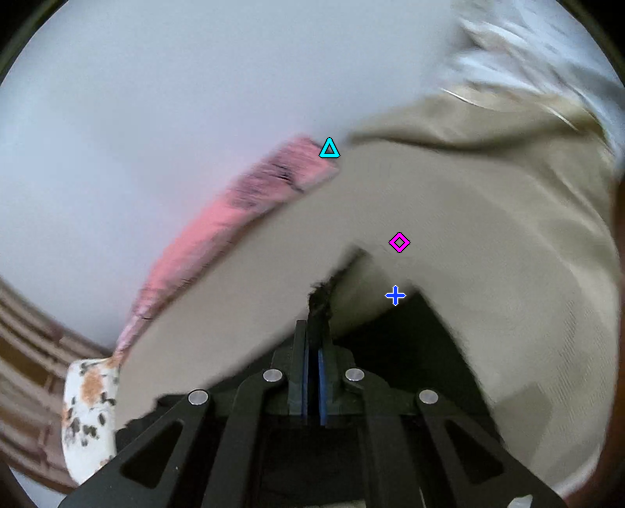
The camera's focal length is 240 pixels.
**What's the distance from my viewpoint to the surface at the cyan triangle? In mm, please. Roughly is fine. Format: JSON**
{"value_mm": 579}

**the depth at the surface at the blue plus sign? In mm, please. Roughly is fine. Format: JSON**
{"value_mm": 241}

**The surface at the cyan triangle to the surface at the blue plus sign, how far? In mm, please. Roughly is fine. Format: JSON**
{"value_mm": 482}

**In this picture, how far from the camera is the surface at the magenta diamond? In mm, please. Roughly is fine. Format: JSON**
{"value_mm": 271}

